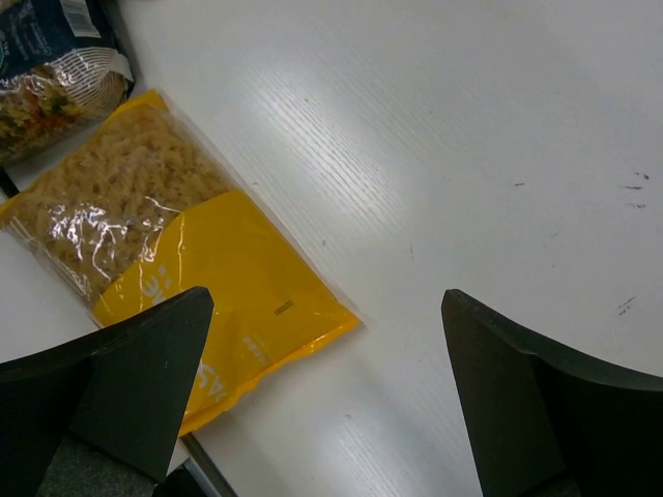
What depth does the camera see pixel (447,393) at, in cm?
Pixel (447,393) sits about 31.3cm away.

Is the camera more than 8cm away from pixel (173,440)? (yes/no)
Yes.

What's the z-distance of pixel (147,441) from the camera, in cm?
Approximately 10.4cm.

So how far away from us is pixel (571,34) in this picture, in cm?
About 31.2cm from the camera.

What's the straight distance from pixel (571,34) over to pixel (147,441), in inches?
It's about 14.8in.

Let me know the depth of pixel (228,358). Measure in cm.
Depth: 29.2cm.

